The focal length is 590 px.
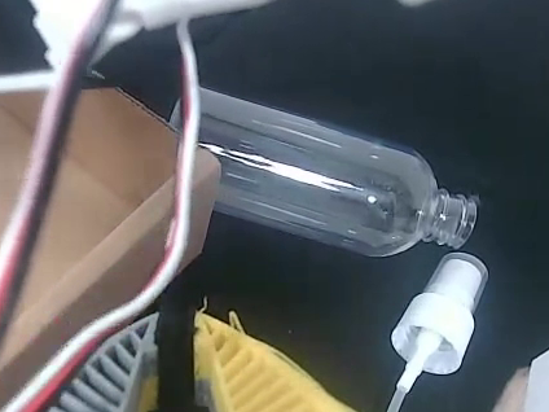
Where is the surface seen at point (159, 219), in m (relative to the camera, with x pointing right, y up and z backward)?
(-0.032, -0.004, -0.163)

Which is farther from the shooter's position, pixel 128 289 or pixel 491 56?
pixel 491 56

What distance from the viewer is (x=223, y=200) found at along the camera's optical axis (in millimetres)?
234

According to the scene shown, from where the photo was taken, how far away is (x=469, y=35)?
344 millimetres

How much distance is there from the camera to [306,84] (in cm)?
29.4

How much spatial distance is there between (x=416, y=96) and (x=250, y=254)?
0.13 metres

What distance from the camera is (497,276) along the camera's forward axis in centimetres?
24.4

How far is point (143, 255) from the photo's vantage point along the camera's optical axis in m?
0.17

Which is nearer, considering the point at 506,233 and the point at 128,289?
the point at 128,289

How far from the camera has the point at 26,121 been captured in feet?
0.79

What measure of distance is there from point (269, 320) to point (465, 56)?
0.661 feet

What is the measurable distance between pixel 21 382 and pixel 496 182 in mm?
220

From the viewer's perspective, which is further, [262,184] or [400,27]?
[400,27]

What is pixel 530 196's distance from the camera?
27.6 centimetres

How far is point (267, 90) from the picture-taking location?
0.29 metres

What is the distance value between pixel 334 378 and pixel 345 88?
0.500 feet

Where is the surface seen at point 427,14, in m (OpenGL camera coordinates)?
(0.087, 0.109, -0.349)

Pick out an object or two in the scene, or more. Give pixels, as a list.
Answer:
- uncapped clear plastic bottle (325,189)
